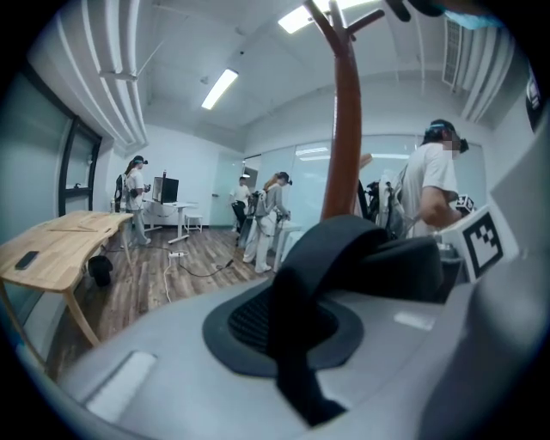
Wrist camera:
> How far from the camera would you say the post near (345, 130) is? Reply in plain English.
Estimated at 0.10 m.
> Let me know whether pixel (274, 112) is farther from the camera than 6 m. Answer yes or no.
no
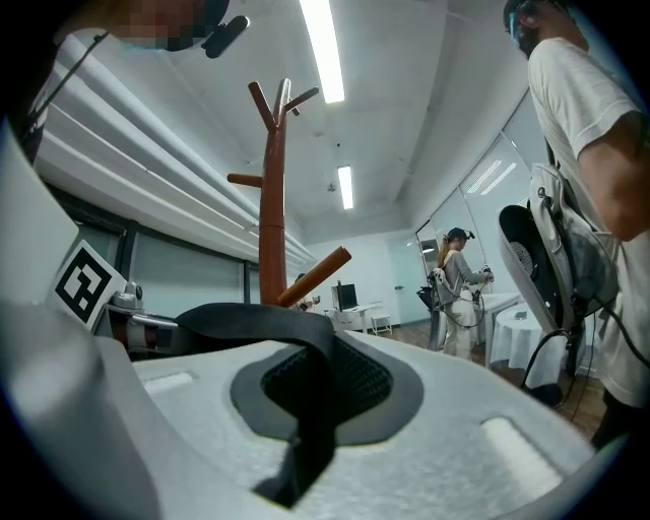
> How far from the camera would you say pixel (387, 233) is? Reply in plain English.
Estimated at 4.13 m.
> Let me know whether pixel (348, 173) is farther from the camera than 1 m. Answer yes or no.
yes
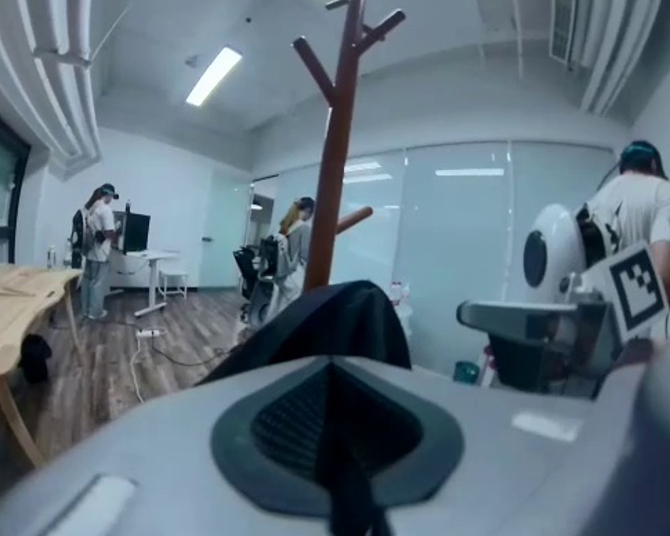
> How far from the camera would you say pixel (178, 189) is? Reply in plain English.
Estimated at 2.99 m.
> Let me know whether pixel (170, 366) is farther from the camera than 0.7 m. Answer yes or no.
yes
